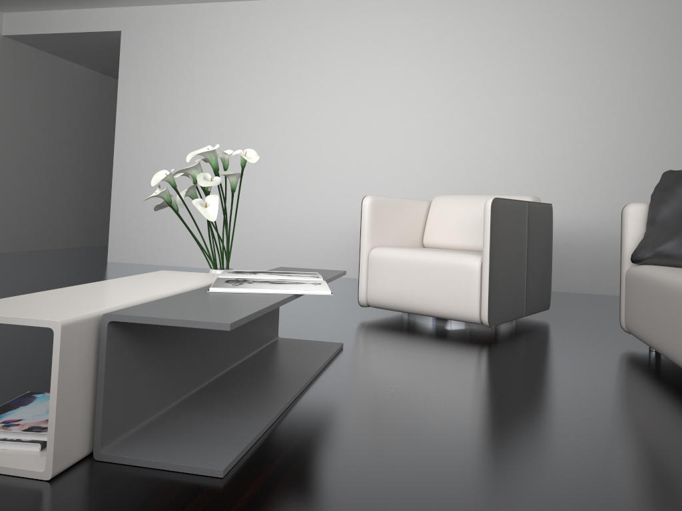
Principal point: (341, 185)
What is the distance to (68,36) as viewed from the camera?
238 inches

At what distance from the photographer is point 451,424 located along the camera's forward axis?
1573 mm

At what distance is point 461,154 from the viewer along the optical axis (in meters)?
4.93

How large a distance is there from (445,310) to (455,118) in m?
2.45

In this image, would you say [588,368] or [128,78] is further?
[128,78]

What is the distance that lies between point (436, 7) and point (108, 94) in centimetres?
483

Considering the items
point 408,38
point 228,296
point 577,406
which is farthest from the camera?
point 408,38

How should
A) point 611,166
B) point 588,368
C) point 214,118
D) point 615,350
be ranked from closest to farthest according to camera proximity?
point 588,368 → point 615,350 → point 611,166 → point 214,118

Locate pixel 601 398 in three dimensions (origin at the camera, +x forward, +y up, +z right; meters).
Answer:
(1.85, -0.68, 0.82)

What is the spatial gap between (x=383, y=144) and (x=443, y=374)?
3.18 meters

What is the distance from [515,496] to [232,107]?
4671mm

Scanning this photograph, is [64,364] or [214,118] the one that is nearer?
[64,364]

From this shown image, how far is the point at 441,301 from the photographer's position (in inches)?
113

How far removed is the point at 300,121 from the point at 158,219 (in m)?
1.65

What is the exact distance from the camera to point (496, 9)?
4.93 metres

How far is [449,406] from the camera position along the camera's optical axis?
1716 millimetres

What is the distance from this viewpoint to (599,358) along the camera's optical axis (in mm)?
2416

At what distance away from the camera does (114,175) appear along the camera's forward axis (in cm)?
569

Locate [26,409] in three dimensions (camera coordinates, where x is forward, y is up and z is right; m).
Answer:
(1.41, -0.54, -0.76)

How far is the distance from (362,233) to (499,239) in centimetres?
75

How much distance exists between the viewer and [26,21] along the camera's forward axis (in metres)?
6.03

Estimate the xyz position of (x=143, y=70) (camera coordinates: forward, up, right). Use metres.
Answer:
(5.68, 1.11, -1.91)

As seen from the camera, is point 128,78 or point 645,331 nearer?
point 645,331
